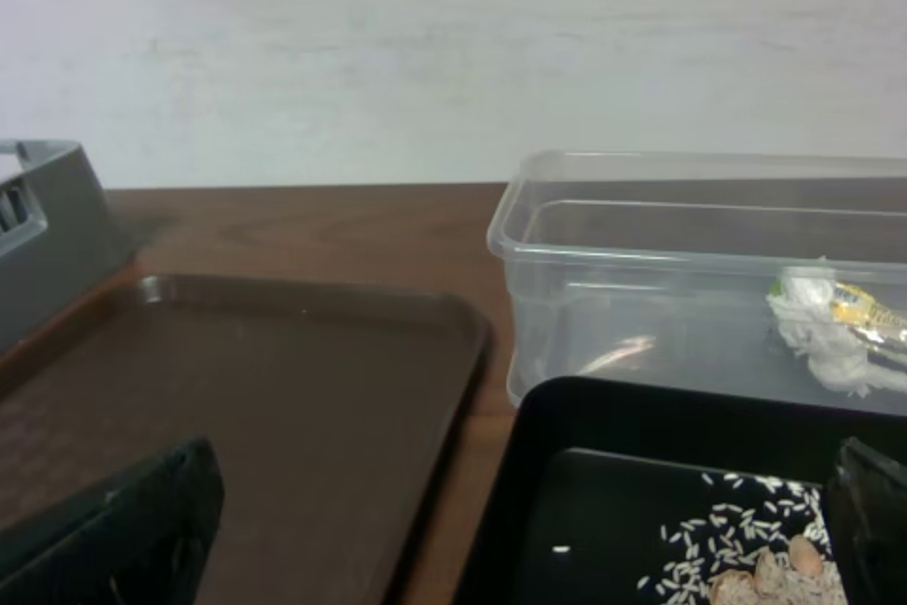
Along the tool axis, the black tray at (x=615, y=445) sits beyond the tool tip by 172 millimetres.
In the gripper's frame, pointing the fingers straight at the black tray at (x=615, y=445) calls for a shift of 50 millimetres right and 137 millimetres down.
